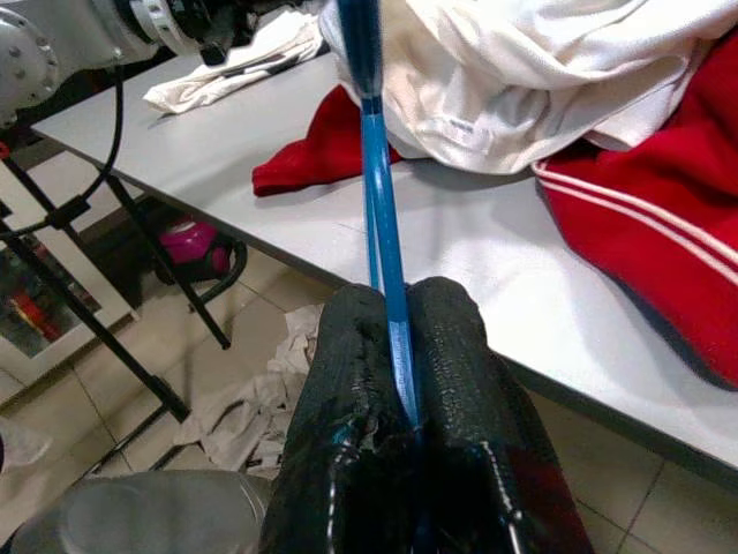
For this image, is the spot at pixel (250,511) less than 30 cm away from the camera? Nope.
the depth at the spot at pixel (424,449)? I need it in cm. Looks like 6 cm.
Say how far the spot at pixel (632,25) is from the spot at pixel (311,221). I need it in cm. Around 23 cm, point to point.
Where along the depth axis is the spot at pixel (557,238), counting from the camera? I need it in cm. Looks like 26 cm.
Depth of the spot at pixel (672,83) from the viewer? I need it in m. I'd say 0.24 m.
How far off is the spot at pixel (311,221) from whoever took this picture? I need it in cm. Approximately 35 cm.
